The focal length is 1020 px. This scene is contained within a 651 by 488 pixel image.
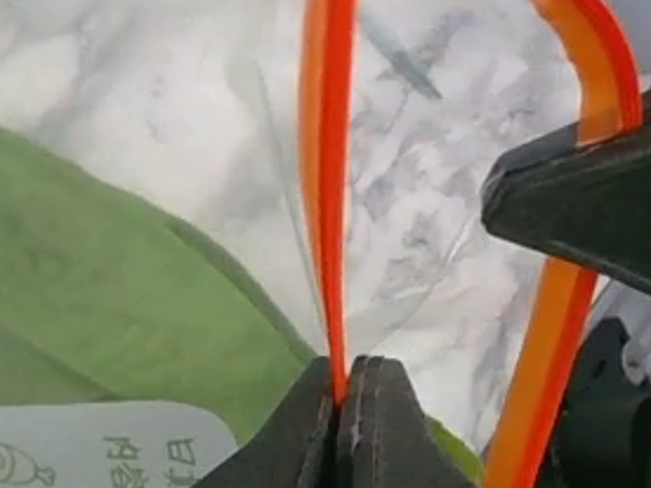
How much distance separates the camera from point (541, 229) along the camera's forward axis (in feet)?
0.681

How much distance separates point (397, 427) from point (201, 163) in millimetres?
368

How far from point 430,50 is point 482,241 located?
4.52 inches

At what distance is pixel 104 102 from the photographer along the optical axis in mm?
440

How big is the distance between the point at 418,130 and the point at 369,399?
0.461m

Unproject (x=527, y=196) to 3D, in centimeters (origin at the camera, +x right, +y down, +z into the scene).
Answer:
(4.1, -0.9, 20.3)

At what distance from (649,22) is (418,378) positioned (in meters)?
0.387

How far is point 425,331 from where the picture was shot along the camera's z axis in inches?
21.83

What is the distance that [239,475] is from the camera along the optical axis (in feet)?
0.320

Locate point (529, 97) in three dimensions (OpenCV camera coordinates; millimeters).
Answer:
(131, -94, 647)

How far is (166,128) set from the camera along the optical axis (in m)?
0.459

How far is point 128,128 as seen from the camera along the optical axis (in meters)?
0.446

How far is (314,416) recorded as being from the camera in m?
0.116

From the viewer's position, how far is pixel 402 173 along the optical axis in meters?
0.557

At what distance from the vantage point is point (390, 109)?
1.831 feet

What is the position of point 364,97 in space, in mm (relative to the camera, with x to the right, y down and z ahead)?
(22, -78, 546)

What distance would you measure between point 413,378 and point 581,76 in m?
0.360
